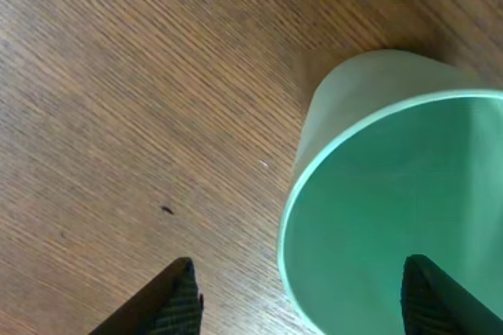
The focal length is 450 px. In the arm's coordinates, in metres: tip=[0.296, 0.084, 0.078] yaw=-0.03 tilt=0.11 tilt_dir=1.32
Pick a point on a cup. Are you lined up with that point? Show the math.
Cup: at (450, 171)
Going straight down, the gripper lands at: (300, 259)
Gap right in the picture ≈ 0.059 m
Gap up in the picture ≈ -0.012 m (measured in the arm's xy plane; from this camera angle, the point appears above the landing spot)
Picture right, in the arm's axes = (cos(yaw), sin(yaw)) = (cos(-0.03), sin(-0.03)) = (1.000, -0.030)
Picture up, in the arm's axes = (-sin(yaw), cos(yaw)) = (0.030, 1.000)
Move = gap right * picture right + gap up * picture up = 0.059 * (1.000, -0.030) + (-0.012) * (0.030, 1.000) = (0.059, -0.014) m
New position = tip + move = (0.296, 0.084) + (0.059, -0.014) = (0.355, 0.070) m
Distance to move = sqrt(0.059^2 + (-0.014)^2) = 0.061 m
Lined up (within 0.02 m)? 0.061 >= 0.02, so no
